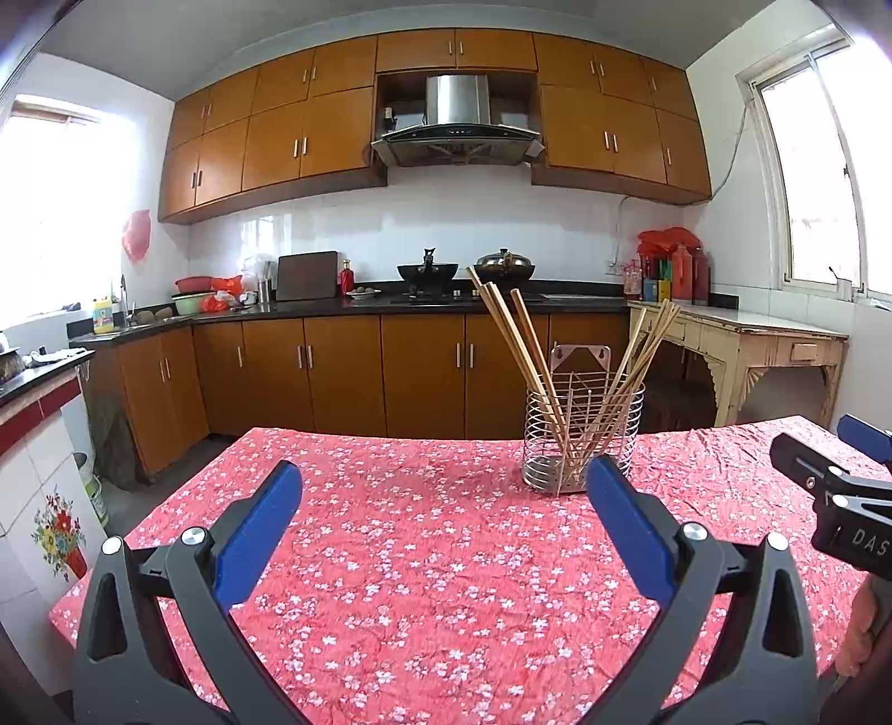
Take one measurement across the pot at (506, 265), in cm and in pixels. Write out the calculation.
Real size ≈ 29.4 cm
Opposite edges: (474, 266), (533, 265)
Apparent size = √((533 - 474)² + (266 - 265)²) = 59 px
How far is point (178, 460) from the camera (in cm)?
138.5
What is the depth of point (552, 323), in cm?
146.5
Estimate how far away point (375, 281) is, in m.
1.993
